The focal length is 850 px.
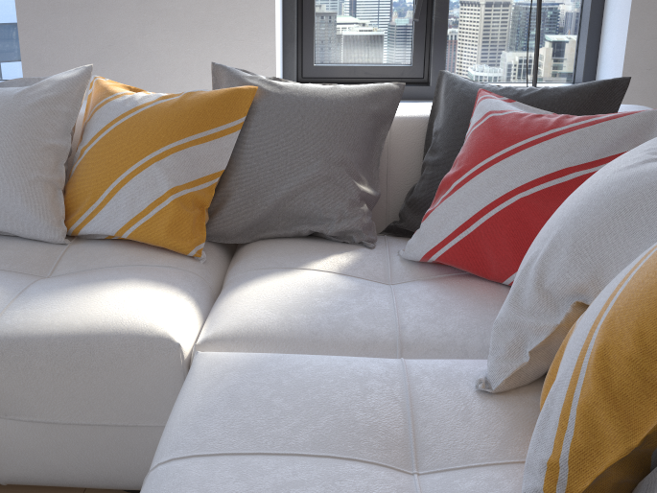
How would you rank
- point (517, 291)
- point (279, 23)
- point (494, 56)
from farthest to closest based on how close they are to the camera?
point (494, 56) > point (279, 23) > point (517, 291)

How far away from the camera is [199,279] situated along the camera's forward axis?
6.64ft

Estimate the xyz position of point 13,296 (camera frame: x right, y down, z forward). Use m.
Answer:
(-0.70, 0.11, 1.85)

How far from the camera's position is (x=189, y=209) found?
84.9 inches

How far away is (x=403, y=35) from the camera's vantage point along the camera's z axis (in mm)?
3708

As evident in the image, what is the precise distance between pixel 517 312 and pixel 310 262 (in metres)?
0.75

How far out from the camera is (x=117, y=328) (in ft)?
5.57

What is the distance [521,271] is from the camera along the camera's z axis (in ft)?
4.81

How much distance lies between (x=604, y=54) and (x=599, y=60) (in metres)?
0.06

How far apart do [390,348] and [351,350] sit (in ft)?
0.25

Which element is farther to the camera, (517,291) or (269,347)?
(269,347)

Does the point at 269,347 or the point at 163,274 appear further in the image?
the point at 163,274

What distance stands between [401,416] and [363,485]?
0.70 ft

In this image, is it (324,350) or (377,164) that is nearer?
(324,350)

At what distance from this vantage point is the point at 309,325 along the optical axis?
172cm

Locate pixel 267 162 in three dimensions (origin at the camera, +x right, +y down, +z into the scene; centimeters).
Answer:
(-16, -22, 222)

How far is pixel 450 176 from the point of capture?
2.04m

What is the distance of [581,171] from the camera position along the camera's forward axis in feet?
6.11

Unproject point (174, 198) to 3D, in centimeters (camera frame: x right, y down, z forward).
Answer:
(-39, -12, 213)

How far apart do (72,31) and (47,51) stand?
129 millimetres

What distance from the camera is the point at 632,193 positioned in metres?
1.33

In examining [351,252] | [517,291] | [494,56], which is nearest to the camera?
[517,291]

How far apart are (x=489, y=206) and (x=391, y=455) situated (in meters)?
0.81
